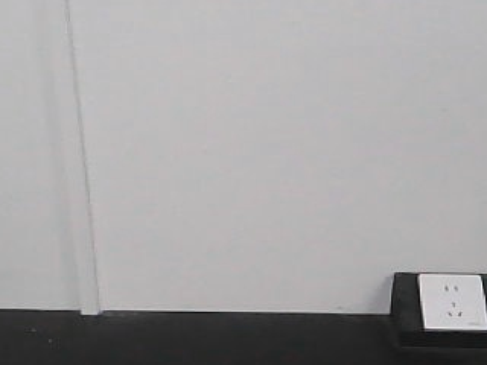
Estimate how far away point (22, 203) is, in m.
1.027
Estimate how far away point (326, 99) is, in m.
0.955
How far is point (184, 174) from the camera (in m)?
1.007
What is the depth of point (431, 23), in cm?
91.5
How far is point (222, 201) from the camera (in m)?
1.021
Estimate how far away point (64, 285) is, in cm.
107.8
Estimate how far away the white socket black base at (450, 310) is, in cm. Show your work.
Opposite edges: (450, 272), (450, 347)
True size ≈ 10.4 cm
Size in the image = 347 - 272 = 75 px
Focal length ≈ 750 px
Depth = focal length × true size / size in the image = 750 × 10.4 / 75 = 104.0 cm
